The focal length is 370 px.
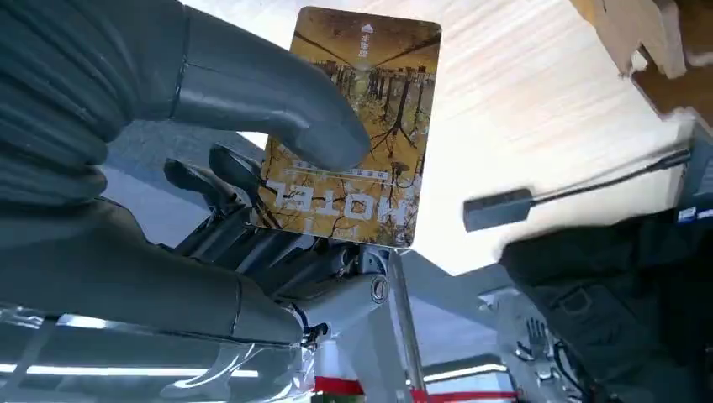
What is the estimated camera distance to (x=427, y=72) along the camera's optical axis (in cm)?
12.5

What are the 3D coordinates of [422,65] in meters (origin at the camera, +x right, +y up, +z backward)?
(0.023, 0.048, -0.126)

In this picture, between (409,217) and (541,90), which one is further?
(541,90)

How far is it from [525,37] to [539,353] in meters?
1.946

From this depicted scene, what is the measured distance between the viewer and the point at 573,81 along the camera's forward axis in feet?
0.944

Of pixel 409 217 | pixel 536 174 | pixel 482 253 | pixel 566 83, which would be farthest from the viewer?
pixel 482 253

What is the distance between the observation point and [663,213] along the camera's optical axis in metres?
0.468

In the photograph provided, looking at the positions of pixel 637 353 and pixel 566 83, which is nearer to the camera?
pixel 566 83

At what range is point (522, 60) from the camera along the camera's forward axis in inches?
10.38

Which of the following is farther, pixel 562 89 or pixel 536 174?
pixel 536 174

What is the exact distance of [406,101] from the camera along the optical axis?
0.406ft

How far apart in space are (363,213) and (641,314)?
1.591ft

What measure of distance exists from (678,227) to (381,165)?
0.518 m

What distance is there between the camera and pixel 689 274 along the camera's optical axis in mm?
456

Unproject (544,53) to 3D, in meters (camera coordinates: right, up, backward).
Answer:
(0.135, 0.109, -0.260)

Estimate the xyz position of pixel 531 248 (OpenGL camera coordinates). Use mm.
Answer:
(224, -58, -465)

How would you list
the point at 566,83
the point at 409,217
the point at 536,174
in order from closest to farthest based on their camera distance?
the point at 409,217 → the point at 566,83 → the point at 536,174

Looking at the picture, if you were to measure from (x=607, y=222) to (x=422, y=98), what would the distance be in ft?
1.582

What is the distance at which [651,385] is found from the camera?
1.428 ft

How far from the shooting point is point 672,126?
0.345m

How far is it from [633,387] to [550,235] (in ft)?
0.678

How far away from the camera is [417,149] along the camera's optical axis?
121 millimetres

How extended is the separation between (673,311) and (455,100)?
1.345 feet
